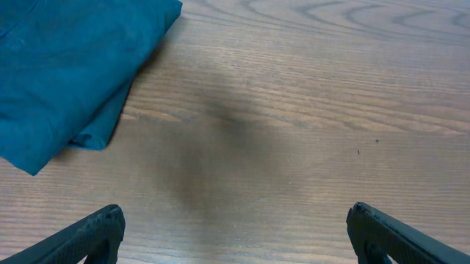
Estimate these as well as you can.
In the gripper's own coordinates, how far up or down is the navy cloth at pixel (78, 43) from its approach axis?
Up 4.5 centimeters.

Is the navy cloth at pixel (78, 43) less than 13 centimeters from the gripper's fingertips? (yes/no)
No.

